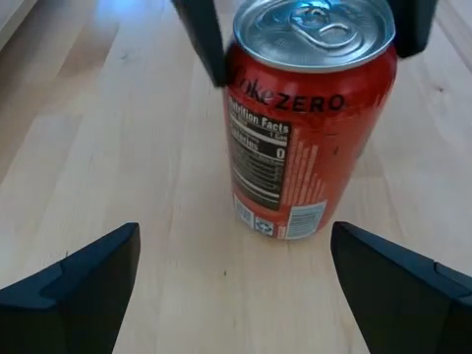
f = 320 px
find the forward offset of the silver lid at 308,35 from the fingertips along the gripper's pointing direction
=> 22 mm
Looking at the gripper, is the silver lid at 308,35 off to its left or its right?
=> right
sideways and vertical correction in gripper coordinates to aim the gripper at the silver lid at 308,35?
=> right by 27 mm, up by 65 mm
